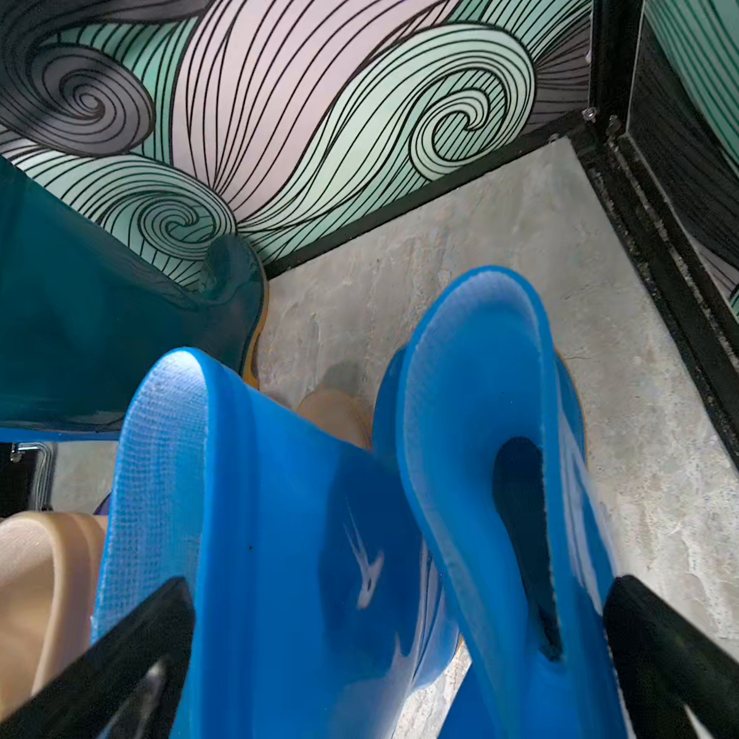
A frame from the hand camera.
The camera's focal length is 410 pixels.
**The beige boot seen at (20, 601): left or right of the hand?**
left

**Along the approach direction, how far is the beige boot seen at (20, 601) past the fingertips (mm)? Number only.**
34

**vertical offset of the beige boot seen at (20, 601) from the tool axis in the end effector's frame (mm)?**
down 49

